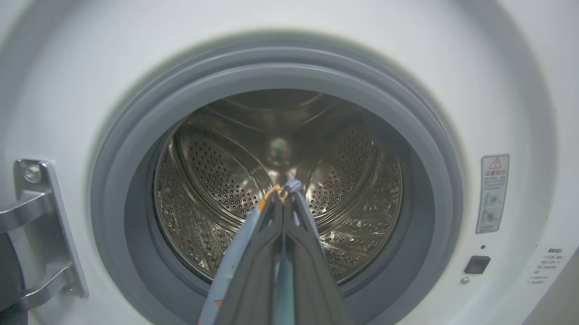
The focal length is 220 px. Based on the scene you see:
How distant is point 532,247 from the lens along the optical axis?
203 mm

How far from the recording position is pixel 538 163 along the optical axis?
6.96 inches

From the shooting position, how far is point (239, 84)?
14.2 cm

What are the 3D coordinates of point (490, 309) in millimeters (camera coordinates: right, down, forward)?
(219, 167, 229)

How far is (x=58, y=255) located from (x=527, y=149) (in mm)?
380

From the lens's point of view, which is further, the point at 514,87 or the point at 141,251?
the point at 141,251

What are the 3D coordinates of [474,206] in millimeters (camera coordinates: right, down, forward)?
(167, 45, 196)

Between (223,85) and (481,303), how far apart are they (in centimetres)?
33.2

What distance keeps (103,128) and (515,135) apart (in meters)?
0.30

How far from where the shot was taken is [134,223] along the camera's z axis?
0.644 feet

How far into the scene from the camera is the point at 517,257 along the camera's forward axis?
206 millimetres

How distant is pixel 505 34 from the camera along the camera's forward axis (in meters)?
0.14

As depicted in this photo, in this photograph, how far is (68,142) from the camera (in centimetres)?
14.1

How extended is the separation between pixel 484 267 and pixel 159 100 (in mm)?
331

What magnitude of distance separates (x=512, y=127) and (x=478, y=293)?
0.593 ft

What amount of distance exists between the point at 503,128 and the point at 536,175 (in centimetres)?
5.9

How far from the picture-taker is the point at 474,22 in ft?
0.45

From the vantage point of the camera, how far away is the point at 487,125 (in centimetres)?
16.8

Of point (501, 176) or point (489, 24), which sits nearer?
point (489, 24)

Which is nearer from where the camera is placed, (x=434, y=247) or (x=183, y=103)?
(x=183, y=103)

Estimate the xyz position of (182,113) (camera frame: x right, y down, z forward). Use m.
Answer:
(-0.071, -0.029, 0.147)
